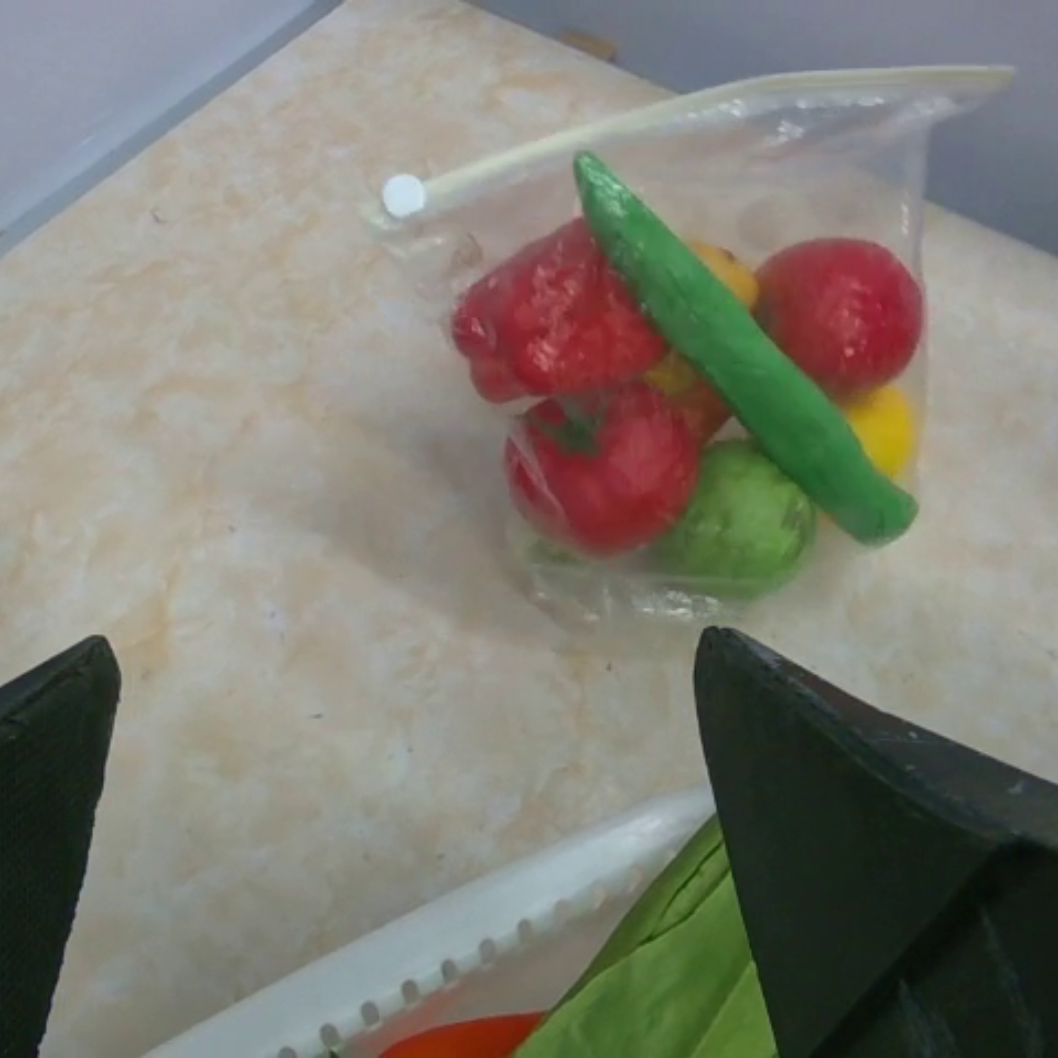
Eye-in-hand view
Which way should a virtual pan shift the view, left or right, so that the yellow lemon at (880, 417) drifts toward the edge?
left
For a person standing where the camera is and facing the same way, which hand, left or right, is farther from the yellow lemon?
left
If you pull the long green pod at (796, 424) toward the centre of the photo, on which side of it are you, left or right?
left
